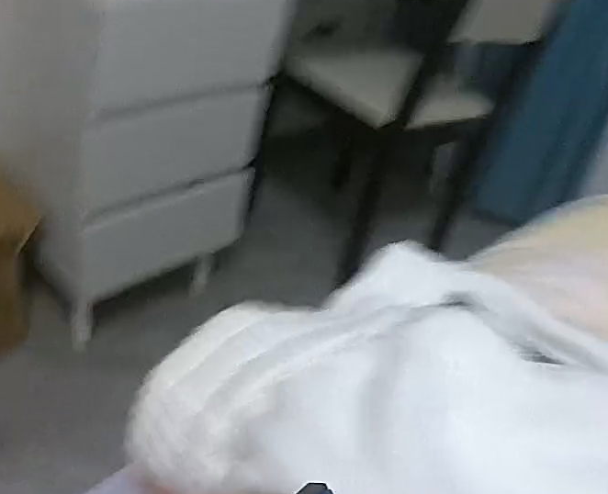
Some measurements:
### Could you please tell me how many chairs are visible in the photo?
One chair.

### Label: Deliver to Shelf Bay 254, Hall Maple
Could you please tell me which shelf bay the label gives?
The label gives Shelf Bay 254.

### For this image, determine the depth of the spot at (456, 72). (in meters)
1.88 m

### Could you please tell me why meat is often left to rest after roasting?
Resting helps the meat hold on to its juices when it is sliced.

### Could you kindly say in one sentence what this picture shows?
It shows a blurry view of a room with white fabric in front and a white chest of drawers and a chair behind it.

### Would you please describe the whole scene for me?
A bundle of white fabric fills the foreground of this blurry indoor view. Behind it, a white chest of drawers stands on a grey floor near a chair with a dark frame and a light seat. There is something blue at the upper right and a brown object at the left edge.

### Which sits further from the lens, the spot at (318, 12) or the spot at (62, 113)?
The spot at (318, 12)

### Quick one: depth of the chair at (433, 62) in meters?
1.27 m

